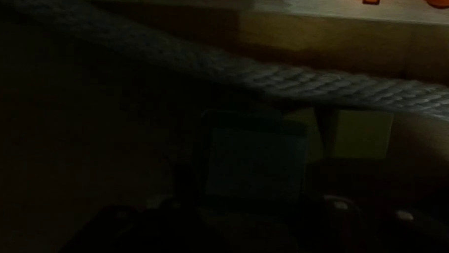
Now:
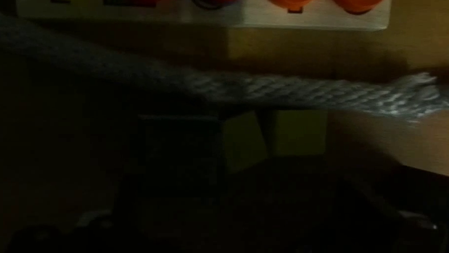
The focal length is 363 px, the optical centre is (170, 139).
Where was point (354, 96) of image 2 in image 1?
[426, 100]
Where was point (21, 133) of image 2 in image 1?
[71, 116]
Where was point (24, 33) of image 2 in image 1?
[81, 15]
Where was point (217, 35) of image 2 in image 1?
[280, 24]
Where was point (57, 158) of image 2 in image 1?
[105, 144]
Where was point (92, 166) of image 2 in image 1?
[140, 154]
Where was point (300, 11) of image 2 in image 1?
[376, 2]
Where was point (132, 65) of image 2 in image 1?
[189, 54]
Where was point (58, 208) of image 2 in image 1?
[103, 192]
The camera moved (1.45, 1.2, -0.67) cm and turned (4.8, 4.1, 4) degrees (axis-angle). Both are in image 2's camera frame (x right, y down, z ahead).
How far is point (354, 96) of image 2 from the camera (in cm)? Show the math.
In image 1: (426, 100)
Lens distortion: small
Without the rotation = (426, 100) rotated by (-4.8, -4.1, -4) degrees = (385, 116)
Disparity in x = 385 − 354 = 31 px
Pixels from centre = 385 − 170 = 215 px
Depth = (focal length × move right − pixels from centre × move ahead) / disparity = (363 × 1.45 − 215 × (-0.67)) / 31 = (526.35 − (-144.05)) / 31 = 670.4 / 31 = 21.6 cm
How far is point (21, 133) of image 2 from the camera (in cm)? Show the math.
In image 1: (71, 116)
Lens distortion: small
Without the rotation = (71, 116) rotated by (-4.8, -4.1, -4) degrees = (42, 154)
Disparity in x = 42 − 21 = 21 px
Pixels from centre = 42 − 170 = -128 px
Depth = (focal length × move right − pixels from centre × move ahead) / disparity = (363 × 1.45 − (-128) × (-0.67)) / 21 = (526.35 − 85.76) / 21 = 440.59 / 21 = 21.0 cm
